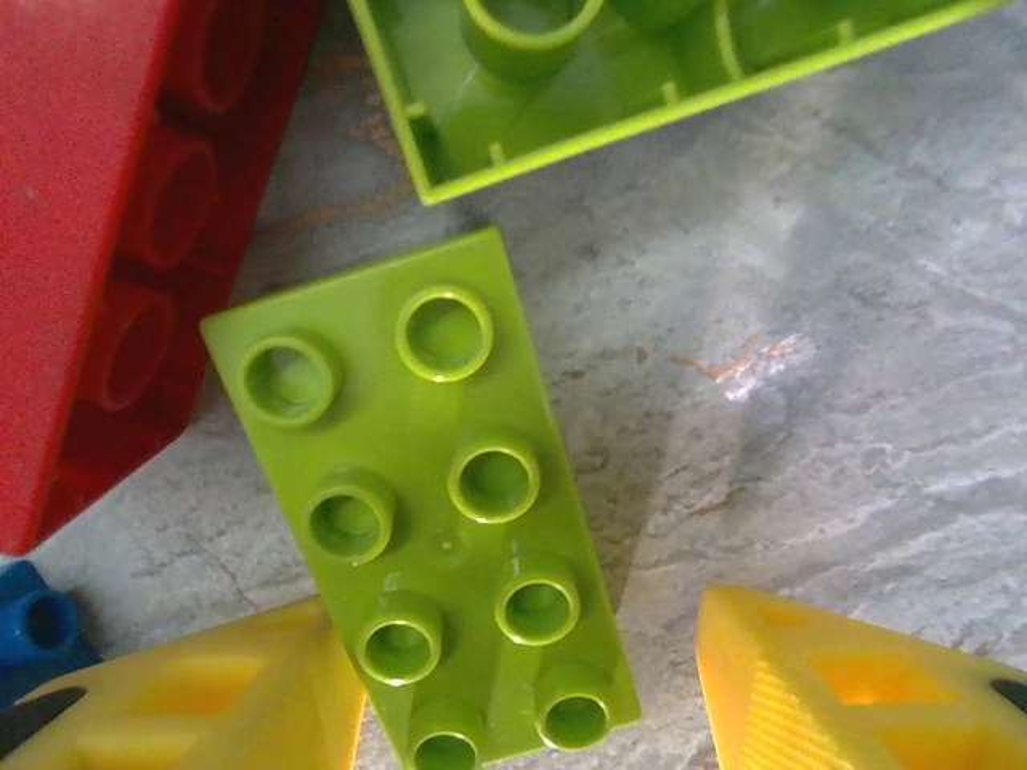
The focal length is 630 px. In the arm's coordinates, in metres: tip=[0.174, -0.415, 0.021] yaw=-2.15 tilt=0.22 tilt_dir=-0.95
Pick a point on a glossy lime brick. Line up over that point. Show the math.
Glossy lime brick: pixel (434, 498)
Going straight down, the gripper lands at: (530, 622)
Offset right in the picture ~ -0.012 m
Offset up in the picture ~ 0.028 m
Picture right, in the arm's axes = (cos(yaw), sin(yaw)) = (cos(-2.15), sin(-2.15)) = (-0.547, -0.837)
Picture up, in the arm's axes = (-sin(yaw), cos(yaw)) = (0.837, -0.547)
Move = offset right * picture right + offset up * picture up = -0.012 * (-0.547, -0.837) + 0.028 * (0.837, -0.547) = (0.030, -0.005) m
Target = tip + move = (0.174, -0.415) + (0.030, -0.005) = (0.204, -0.420) m
Distance to move = sqrt(0.030**2 + (-0.005)**2) = 0.030 m
Lined up before the move (within 0.02 m)? 0.030 >= 0.02, so no
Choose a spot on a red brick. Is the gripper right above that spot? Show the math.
Red brick: pixel (97, 241)
Going straight down, the gripper lands at: (530, 622)
Offset right in the picture ~ -0.036 m
Offset up in the picture ~ 0.055 m
Picture right, in the arm's axes = (cos(yaw), sin(yaw)) = (cos(-2.15), sin(-2.15)) = (-0.547, -0.837)
Picture up, in the arm's axes = (-sin(yaw), cos(yaw)) = (0.837, -0.547)
Move = offset right * picture right + offset up * picture up = -0.036 * (-0.547, -0.837) + 0.055 * (0.837, -0.547) = (0.066, 0.000) m
Target = tip + move = (0.174, -0.415) + (0.066, 0.000) = (0.240, -0.415) m
Distance to move = sqrt(0.066**2 + 0.000**2) = 0.066 m
Lined up (within 0.02 m)? 0.066 >= 0.02, so no
